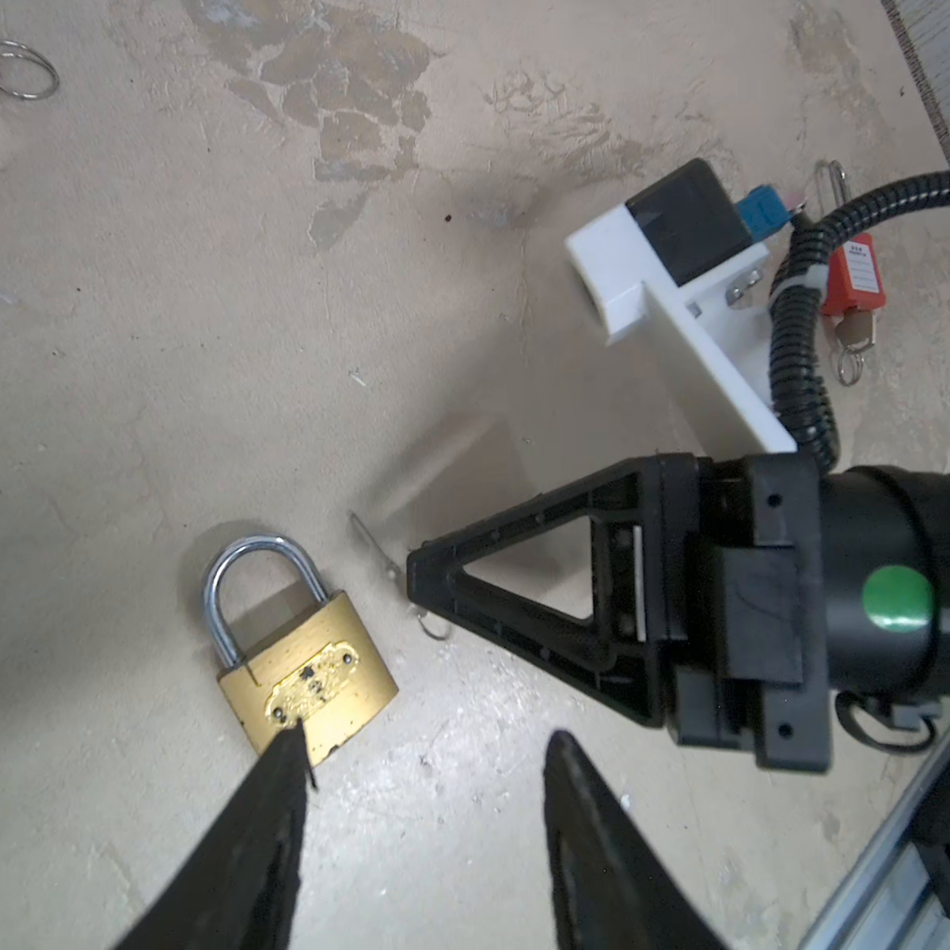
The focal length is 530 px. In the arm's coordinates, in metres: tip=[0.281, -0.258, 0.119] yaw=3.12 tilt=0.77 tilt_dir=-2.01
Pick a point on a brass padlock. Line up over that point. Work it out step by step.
Brass padlock: at (317, 678)
Spot straight below the gripper: (322, 687)
Gap right in the picture ≈ -0.001 m
Gap up in the picture ≈ 0.003 m
Picture right, in the arm's axes = (cos(yaw), sin(yaw)) = (cos(3.12), sin(3.12)) = (-1.000, 0.022)
Picture up, in the arm's axes = (-sin(yaw), cos(yaw)) = (-0.022, -1.000)
Move = gap right · picture right + gap up · picture up = -0.001 · (-1.000, 0.022) + 0.003 · (-0.022, -1.000) = (0.001, -0.003) m
Target = tip + move = (0.281, -0.258) + (0.001, -0.003) = (0.282, -0.261) m
Length of the move = √(0.001² + (-0.003)²) = 0.003 m
Lined up before the move (within 0.02 m)? 0.003 < 0.02, so yes
